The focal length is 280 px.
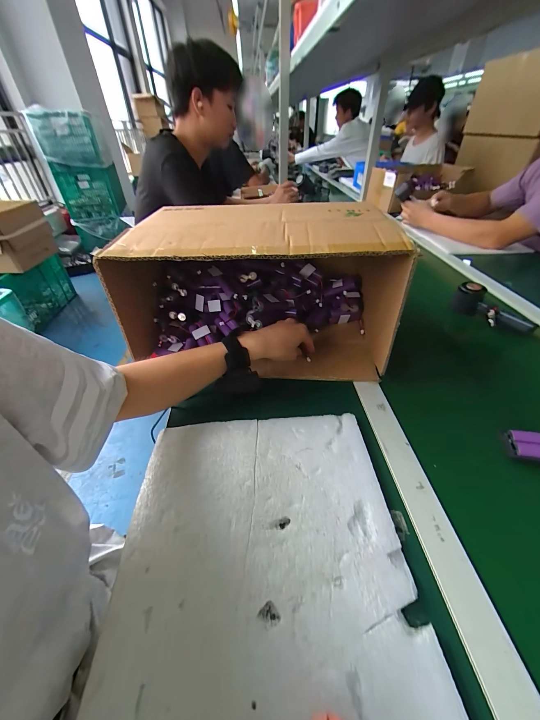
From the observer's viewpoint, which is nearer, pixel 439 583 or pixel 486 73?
pixel 439 583

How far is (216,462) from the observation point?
1.163 ft

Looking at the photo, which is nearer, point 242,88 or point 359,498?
point 359,498

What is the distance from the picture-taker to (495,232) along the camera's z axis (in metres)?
0.928

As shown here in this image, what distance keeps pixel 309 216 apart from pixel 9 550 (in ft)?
1.589

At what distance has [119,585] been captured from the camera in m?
0.263

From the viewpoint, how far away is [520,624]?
270mm

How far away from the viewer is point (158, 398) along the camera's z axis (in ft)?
1.276

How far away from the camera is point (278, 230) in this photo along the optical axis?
42.4cm

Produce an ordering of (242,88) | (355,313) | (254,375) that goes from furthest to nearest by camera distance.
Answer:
(242,88) > (355,313) > (254,375)

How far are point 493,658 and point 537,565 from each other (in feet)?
0.381

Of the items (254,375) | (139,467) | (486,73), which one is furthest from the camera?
(486,73)

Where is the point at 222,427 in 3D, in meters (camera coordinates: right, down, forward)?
(-0.068, 0.096, 0.399)

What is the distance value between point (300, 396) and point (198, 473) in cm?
18.6

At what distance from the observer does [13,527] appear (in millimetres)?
207

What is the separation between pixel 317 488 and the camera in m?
0.328

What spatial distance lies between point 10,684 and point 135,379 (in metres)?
0.266

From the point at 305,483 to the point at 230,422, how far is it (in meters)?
0.134

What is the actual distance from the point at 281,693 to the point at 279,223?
506mm

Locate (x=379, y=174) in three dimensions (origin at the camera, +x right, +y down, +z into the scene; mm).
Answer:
(518, -878, 1325)

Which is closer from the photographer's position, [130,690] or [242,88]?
[130,690]

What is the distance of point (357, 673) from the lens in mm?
218

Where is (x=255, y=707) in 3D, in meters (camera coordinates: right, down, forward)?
(-0.010, 0.258, 0.207)
